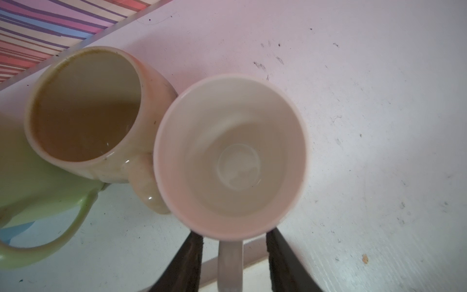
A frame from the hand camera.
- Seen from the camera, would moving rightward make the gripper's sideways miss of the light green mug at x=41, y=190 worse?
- yes
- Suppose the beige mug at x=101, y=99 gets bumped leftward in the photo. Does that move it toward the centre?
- no
